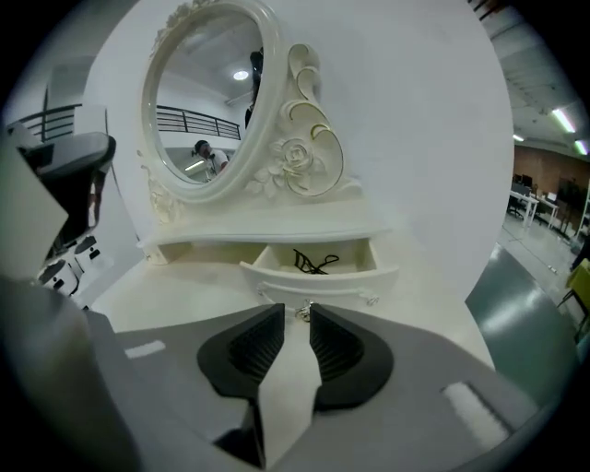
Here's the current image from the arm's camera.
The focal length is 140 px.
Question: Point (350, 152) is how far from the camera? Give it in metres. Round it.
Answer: 0.23 m

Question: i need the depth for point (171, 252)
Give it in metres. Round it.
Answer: 0.36 m

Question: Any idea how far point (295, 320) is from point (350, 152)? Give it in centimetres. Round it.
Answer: 29 cm

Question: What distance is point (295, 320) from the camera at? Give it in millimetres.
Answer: 164 mm

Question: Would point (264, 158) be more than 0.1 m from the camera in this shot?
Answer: Yes

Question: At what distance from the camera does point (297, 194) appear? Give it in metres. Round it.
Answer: 0.28 m

